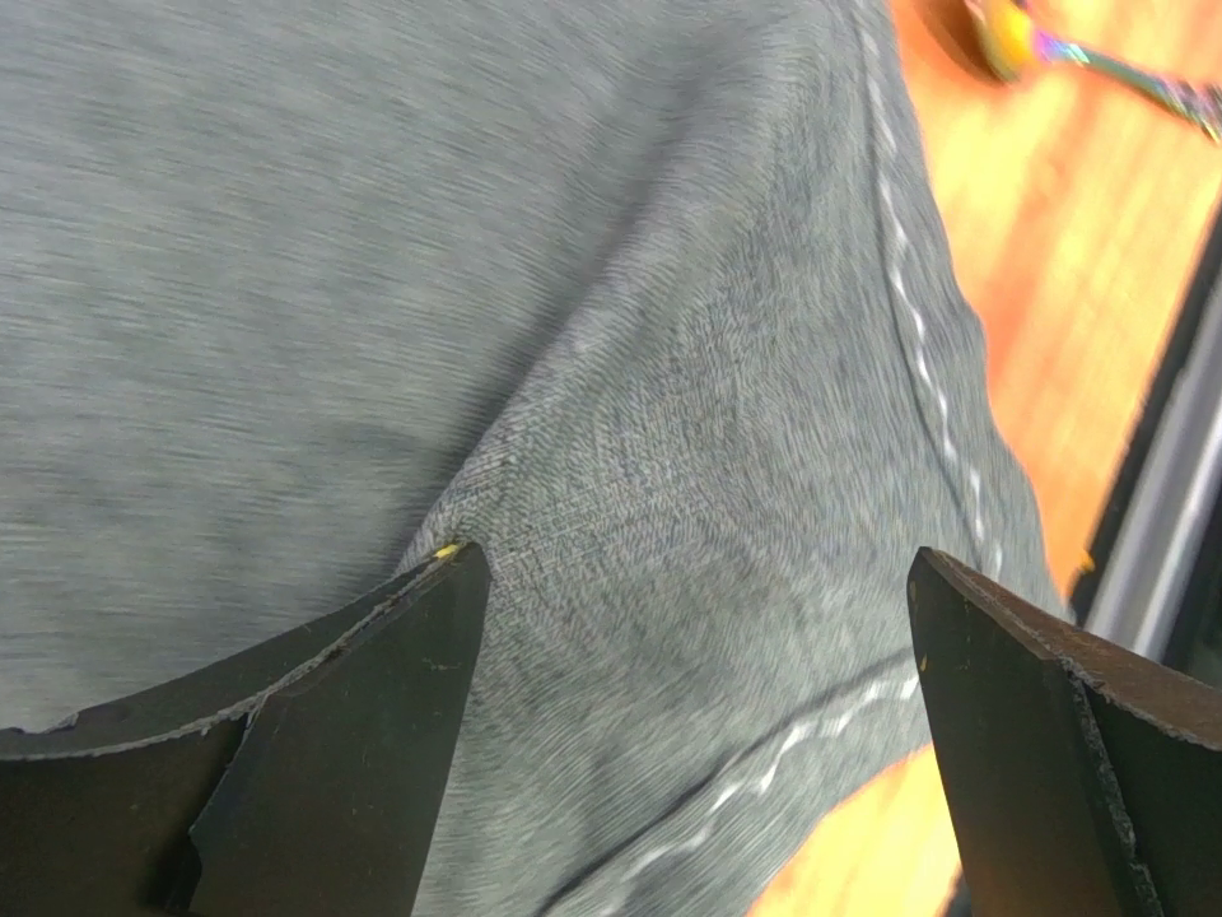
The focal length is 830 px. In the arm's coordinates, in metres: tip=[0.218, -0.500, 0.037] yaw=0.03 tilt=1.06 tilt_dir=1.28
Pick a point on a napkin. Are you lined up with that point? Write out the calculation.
Napkin: at (686, 408)
Spot straight below the gripper: (635, 567)
Offset right in the image ≈ 0.011 m
Offset up in the image ≈ 0.034 m
Image right, in the arm's axes = (cos(yaw), sin(yaw)) = (cos(0.03), sin(0.03)) = (1.000, 0.030)
Image up, in the arm's axes = (-sin(yaw), cos(yaw)) = (-0.030, 1.000)
Move = offset right * image right + offset up * image up = 0.011 * (1.000, 0.030) + 0.034 * (-0.030, 1.000) = (0.010, 0.034) m
New position = tip + move = (0.218, -0.500) + (0.010, 0.034) = (0.228, -0.466) m
Distance to move = sqrt(0.010^2 + 0.034^2) = 0.035 m
Lined up (within 0.02 m)? 0.035 >= 0.02, so no
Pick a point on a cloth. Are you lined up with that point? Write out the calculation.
Cloth: at (349, 250)
Spot straight below the gripper: (635, 567)
Offset right in the image ≈ -0.058 m
Offset up in the image ≈ 0.055 m
Image right, in the arm's axes = (cos(yaw), sin(yaw)) = (cos(0.03), sin(0.03)) = (1.000, 0.030)
Image up, in the arm's axes = (-sin(yaw), cos(yaw)) = (-0.030, 1.000)
Move = offset right * image right + offset up * image up = -0.058 * (1.000, 0.030) + 0.055 * (-0.030, 1.000) = (-0.060, 0.053) m
New position = tip + move = (0.218, -0.500) + (-0.060, 0.053) = (0.158, -0.447) m
Distance to move = sqrt((-0.060)^2 + 0.053^2) = 0.080 m
Lined up (within 0.02 m)? 0.080 >= 0.02, so no
